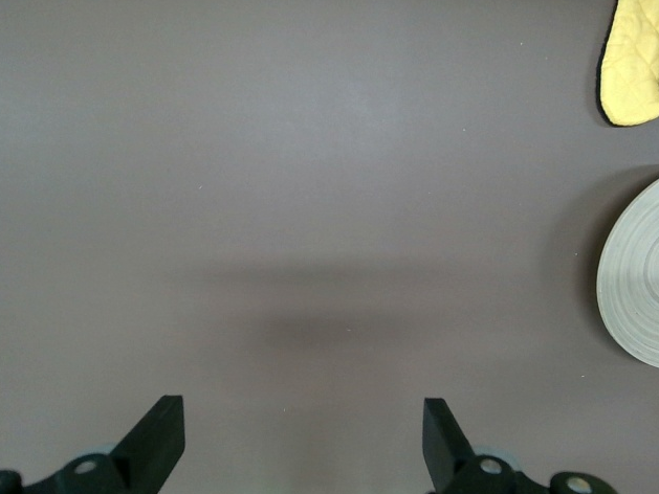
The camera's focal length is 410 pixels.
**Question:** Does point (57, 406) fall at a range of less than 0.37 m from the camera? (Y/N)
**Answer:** N

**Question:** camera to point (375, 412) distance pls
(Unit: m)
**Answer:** 0.616 m

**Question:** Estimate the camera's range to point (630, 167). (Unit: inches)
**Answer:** 21.7 in

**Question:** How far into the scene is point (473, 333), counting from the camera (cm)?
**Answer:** 59.3 cm

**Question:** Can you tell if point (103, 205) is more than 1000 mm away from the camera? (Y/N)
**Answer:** N

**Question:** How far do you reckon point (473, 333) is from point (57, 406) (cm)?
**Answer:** 64.7 cm

